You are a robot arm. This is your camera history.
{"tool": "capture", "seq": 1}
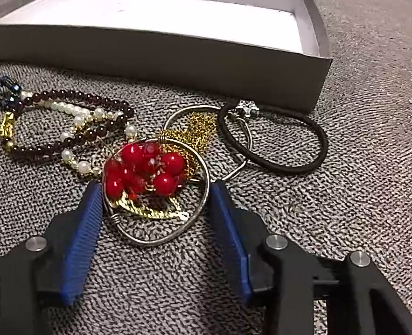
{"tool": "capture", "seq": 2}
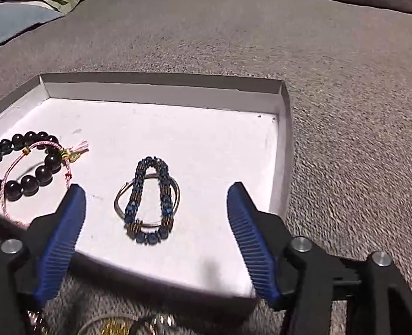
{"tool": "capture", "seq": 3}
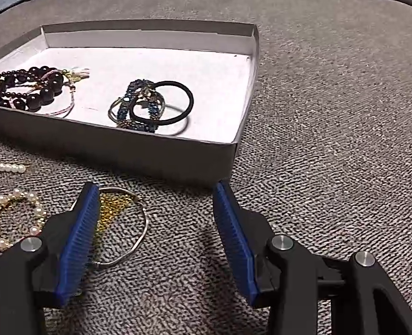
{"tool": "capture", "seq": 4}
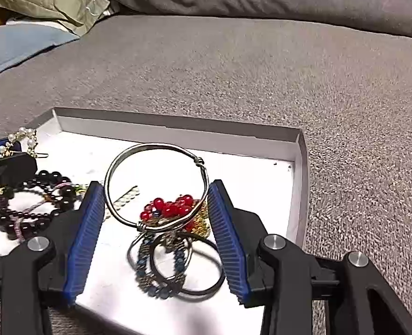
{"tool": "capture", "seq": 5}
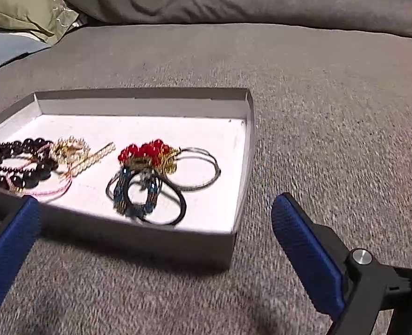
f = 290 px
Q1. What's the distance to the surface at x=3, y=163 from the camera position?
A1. 25.0 centimeters.

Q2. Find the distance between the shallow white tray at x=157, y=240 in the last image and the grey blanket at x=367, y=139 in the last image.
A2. 21.9 centimeters.

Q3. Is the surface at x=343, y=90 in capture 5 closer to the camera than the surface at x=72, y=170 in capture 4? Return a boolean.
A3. False

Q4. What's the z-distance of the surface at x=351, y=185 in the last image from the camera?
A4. 20.6 centimeters.

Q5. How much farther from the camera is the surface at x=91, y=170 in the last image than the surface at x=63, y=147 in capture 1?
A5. 11.7 centimeters.

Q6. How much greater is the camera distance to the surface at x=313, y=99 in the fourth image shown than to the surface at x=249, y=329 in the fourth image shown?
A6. 20.9 centimeters.

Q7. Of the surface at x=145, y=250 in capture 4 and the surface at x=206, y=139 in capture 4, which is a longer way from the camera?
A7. The surface at x=206, y=139 in capture 4.

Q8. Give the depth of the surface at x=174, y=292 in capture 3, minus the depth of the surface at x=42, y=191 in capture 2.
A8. -7.8 centimeters.

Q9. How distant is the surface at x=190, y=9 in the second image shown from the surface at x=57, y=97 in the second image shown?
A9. 41.1 centimeters.

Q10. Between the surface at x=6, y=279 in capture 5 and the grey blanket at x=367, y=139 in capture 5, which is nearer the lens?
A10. The surface at x=6, y=279 in capture 5.

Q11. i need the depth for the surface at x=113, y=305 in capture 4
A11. 16.2 centimeters.

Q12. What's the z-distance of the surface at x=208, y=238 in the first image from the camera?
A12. 11.8 centimeters.

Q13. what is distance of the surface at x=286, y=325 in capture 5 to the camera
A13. 12.9 centimeters.

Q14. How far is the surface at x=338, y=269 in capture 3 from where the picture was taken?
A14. 7.9 centimeters.

